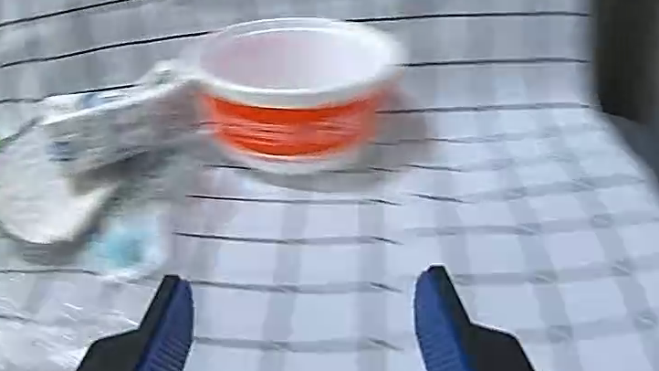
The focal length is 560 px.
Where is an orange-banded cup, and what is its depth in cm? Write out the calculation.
Position in the image: (298, 108)
Edges: (202, 103), (395, 87)
Size in the image = √((395 − 202)² + (103 − 87)²) = 194 px
Actual size ≈ 12.5 cm
Distance from the camera = focal length × actual size / size in the image = 560 × 12.5 / 194 = 36.1 cm
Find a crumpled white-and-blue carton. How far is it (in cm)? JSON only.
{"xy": [111, 126], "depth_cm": 34.6}
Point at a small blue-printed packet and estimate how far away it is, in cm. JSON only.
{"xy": [125, 245], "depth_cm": 32.7}
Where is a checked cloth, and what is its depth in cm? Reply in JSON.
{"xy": [486, 249], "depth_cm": 29.9}
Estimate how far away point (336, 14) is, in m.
0.44
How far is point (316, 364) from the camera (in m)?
0.25
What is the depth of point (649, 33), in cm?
53.5
